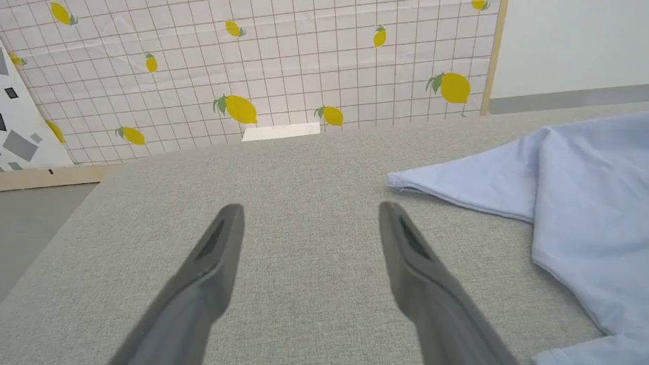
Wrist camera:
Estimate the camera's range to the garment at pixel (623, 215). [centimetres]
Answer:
28.3 cm.
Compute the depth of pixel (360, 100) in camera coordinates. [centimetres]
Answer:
96.8 cm.
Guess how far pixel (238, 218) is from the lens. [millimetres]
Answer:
101 mm.
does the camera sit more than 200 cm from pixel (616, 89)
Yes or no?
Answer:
No.
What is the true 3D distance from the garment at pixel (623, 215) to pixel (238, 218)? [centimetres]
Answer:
32.1 cm.
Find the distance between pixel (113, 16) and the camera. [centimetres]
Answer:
79.5 cm.
